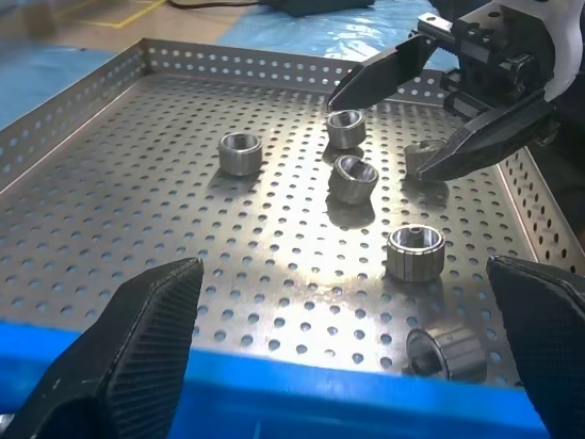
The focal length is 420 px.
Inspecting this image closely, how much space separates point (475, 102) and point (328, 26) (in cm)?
53.6

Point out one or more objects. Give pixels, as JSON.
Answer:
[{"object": "roller", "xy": [423, 157]}]

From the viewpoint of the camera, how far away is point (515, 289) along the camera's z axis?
9.0 centimetres

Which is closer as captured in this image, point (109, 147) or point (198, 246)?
point (198, 246)

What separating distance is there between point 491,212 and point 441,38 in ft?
0.46

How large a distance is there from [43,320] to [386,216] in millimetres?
233

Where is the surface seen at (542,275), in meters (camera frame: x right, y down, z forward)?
(0.050, 0.011, 0.082)

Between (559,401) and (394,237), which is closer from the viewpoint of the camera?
(559,401)

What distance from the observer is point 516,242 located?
0.29 metres

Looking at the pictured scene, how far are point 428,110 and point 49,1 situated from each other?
28.78 inches

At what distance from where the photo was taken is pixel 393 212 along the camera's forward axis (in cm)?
32.0

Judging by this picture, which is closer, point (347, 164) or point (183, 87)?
point (347, 164)

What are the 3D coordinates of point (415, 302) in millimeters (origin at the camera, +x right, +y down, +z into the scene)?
(74, 50, 250)

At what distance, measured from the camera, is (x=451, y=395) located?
13.5 cm

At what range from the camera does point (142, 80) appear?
20.23 inches

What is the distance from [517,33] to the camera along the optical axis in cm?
22.6

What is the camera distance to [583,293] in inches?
2.84

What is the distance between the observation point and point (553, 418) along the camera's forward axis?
0.245ft
